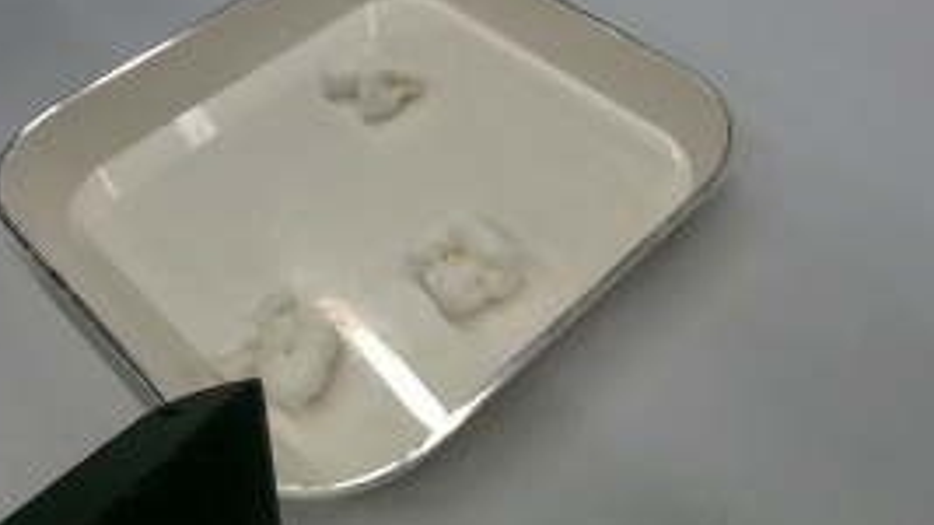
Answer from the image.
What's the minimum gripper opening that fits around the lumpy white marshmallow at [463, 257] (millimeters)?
21 millimeters
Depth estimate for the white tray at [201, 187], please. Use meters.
0.208 meters
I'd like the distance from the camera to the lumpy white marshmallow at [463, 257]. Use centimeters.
18.3 centimeters
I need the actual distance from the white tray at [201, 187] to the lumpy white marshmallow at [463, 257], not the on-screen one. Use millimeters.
83 millimeters
